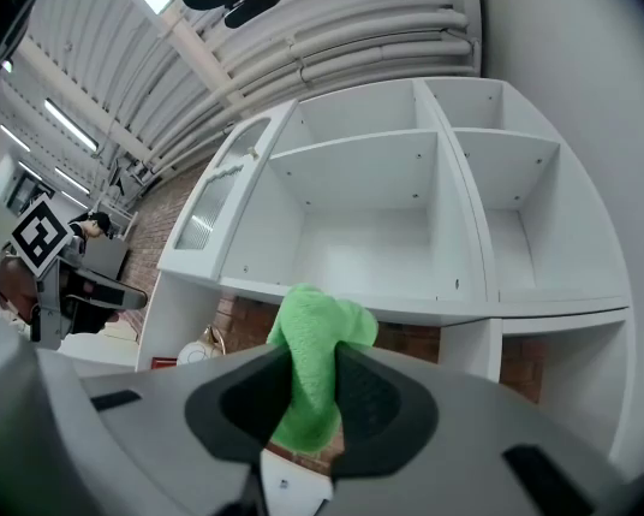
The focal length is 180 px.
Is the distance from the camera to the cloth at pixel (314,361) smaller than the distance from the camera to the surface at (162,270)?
yes
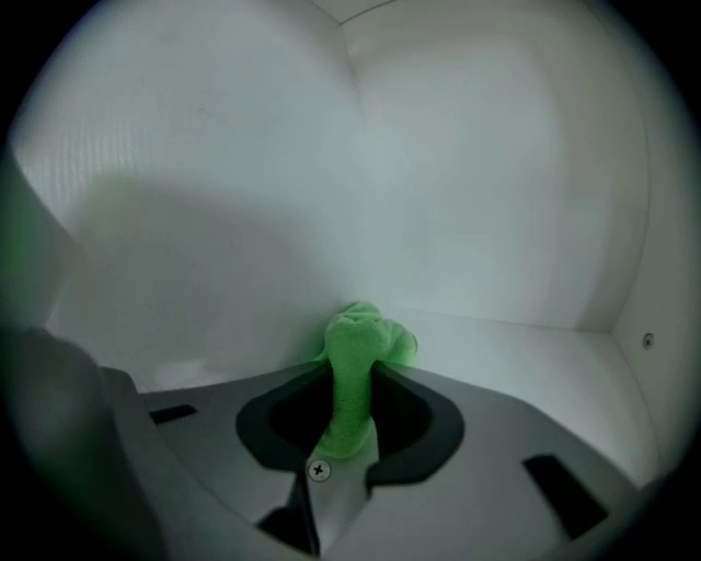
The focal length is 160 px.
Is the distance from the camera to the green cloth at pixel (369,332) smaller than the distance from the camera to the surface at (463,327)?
yes
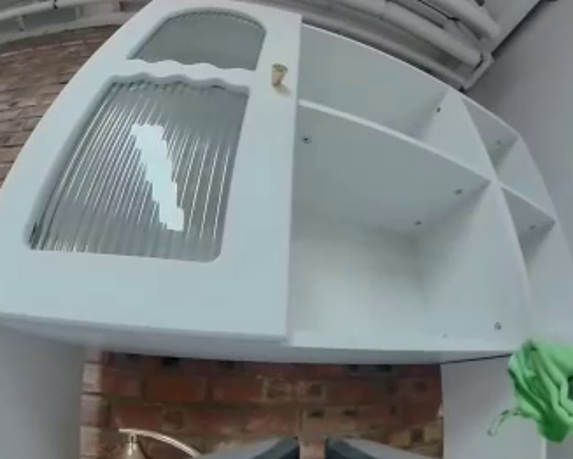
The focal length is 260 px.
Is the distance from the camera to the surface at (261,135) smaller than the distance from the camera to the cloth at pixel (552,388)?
no
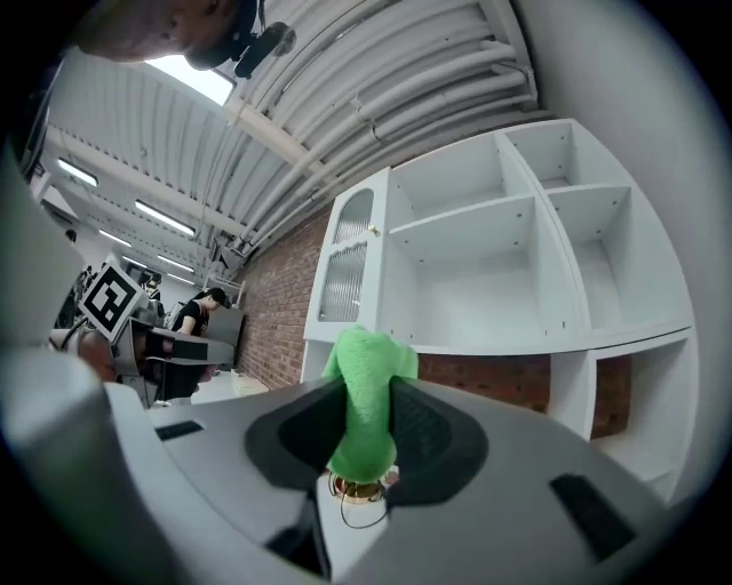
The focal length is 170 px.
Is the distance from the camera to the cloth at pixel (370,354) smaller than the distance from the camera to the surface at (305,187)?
yes
